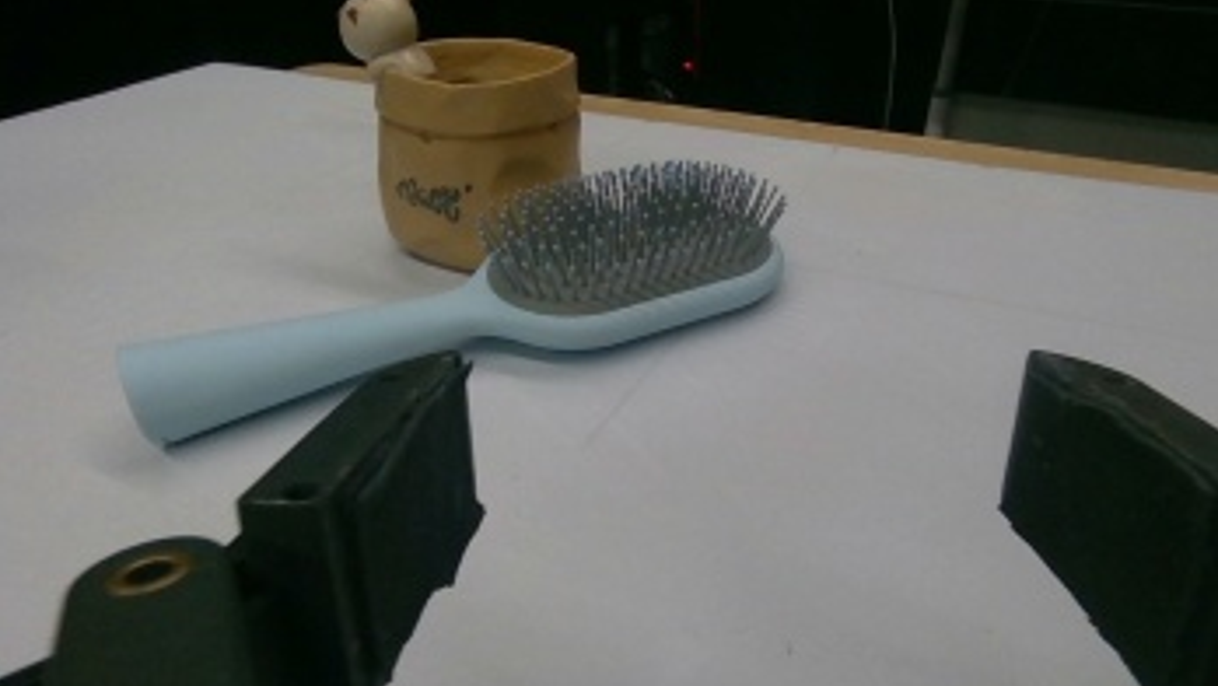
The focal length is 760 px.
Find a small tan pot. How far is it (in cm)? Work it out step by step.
Location: (481, 124)
Edges: (379, 154), (579, 154)
Size in the image = 579 - 379 = 200 px
Real size ≈ 7.7 cm
Distance = focal length * real size / size in the image = 760 * 7.7 / 200 = 29.3 cm
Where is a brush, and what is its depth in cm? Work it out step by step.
Location: (635, 250)
Edges: (121, 365), (775, 222)
Size in the image = sqrt((775 - 121)^2 + (365 - 222)^2) = 669 px
Real size ≈ 21.1 cm
Distance = focal length * real size / size in the image = 760 * 21.1 / 669 = 24.0 cm
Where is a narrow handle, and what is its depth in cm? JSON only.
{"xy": [201, 379], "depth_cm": 22.0}
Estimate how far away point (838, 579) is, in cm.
18.2
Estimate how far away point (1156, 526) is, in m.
0.074
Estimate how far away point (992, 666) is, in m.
0.162
